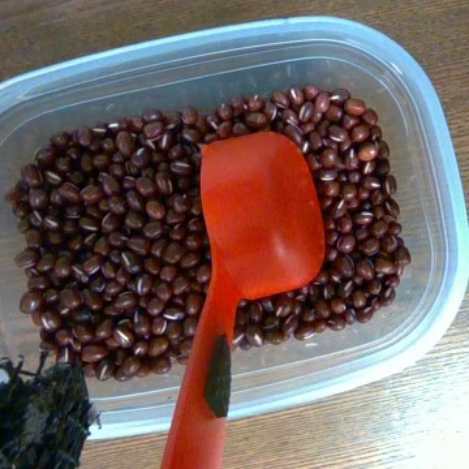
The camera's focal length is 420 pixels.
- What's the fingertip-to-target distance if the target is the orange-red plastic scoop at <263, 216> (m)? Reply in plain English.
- The orange-red plastic scoop at <263, 216> lies roughly 0.057 meters from the fingertips.
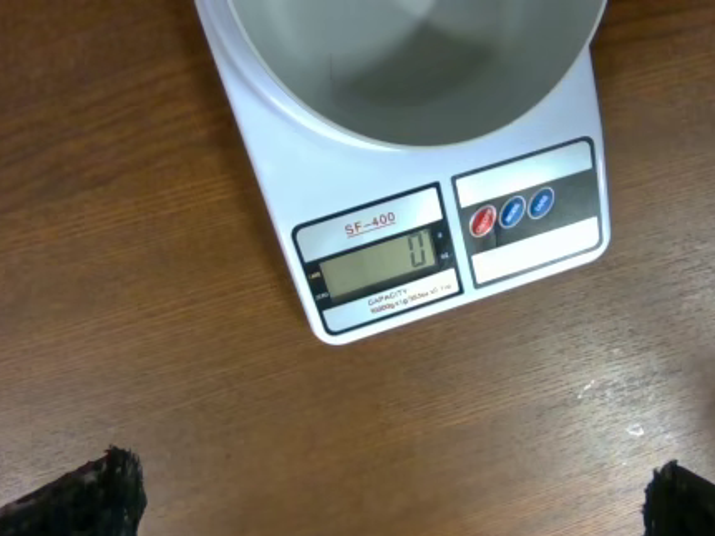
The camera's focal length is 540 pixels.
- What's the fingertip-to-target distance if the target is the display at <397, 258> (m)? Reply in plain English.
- The display at <397, 258> lies roughly 0.160 meters from the fingertips.
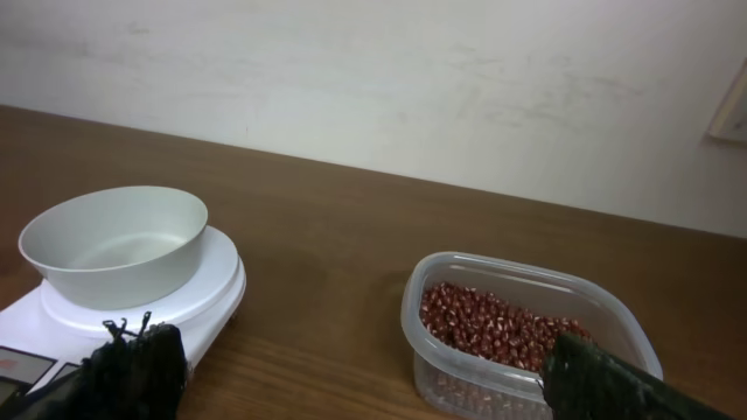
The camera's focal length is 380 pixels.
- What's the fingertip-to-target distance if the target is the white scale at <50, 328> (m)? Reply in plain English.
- The white scale at <50, 328> lies roughly 0.291 meters from the fingertips.
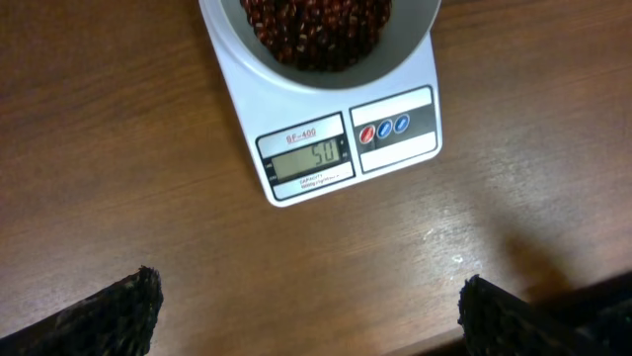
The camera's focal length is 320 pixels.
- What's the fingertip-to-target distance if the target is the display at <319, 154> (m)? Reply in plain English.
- The display at <319, 154> lies roughly 0.163 meters from the fingertips.
